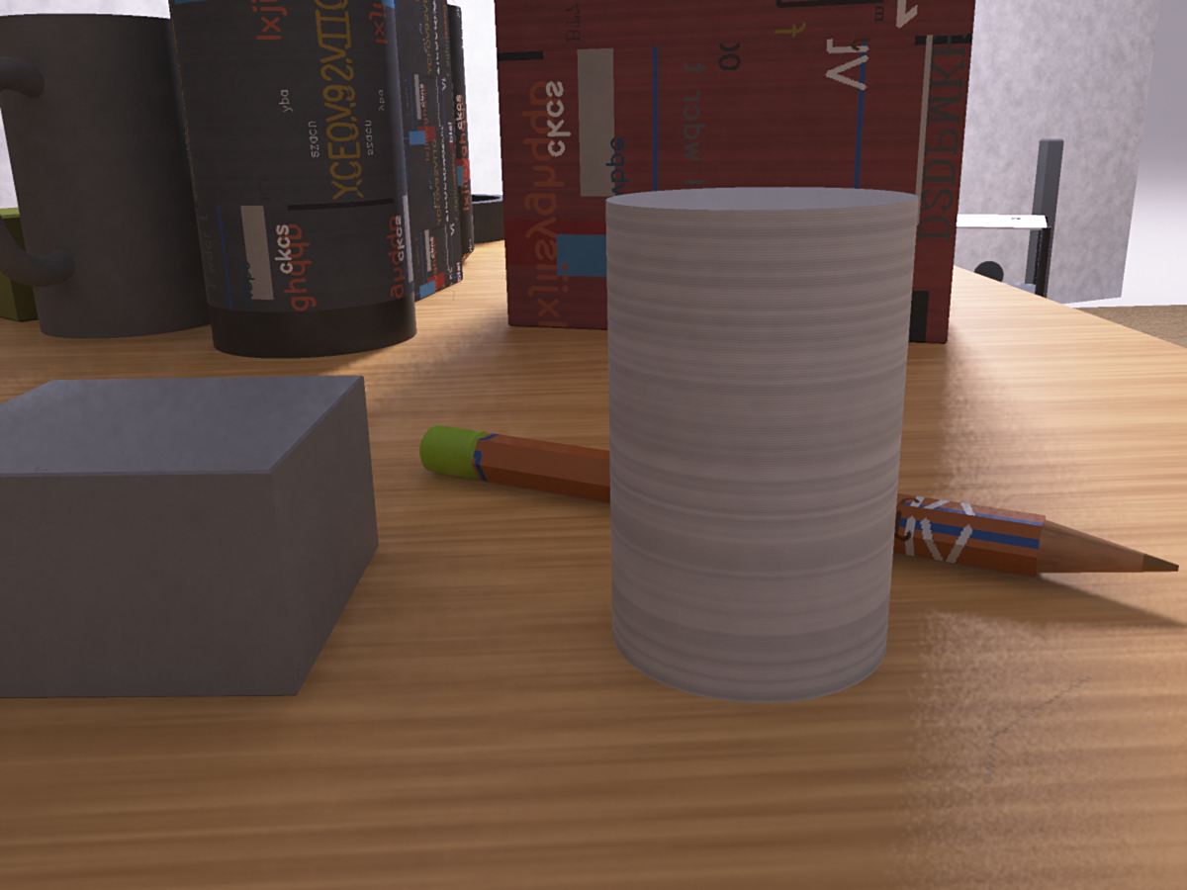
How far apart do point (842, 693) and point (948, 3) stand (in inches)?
9.64

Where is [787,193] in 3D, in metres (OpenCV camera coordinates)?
(0.026, -0.033, 0.137)

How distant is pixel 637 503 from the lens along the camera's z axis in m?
0.132

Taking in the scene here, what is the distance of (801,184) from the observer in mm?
330

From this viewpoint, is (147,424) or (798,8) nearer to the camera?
(147,424)

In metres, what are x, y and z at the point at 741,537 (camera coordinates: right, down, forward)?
(0.018, 0.011, 0.125)

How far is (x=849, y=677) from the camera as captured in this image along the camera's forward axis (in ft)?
0.439

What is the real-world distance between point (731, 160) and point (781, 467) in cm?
23.4

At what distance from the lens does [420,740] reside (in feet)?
0.410

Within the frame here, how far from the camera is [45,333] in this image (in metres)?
0.376

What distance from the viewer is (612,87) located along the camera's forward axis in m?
0.339

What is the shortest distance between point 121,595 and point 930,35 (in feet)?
0.904

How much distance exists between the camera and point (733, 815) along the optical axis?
110 mm

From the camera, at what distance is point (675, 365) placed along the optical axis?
12.2 cm

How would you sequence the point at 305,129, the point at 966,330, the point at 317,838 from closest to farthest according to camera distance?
the point at 317,838 → the point at 305,129 → the point at 966,330

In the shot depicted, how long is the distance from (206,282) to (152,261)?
0.132 ft

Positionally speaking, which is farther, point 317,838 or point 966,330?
point 966,330
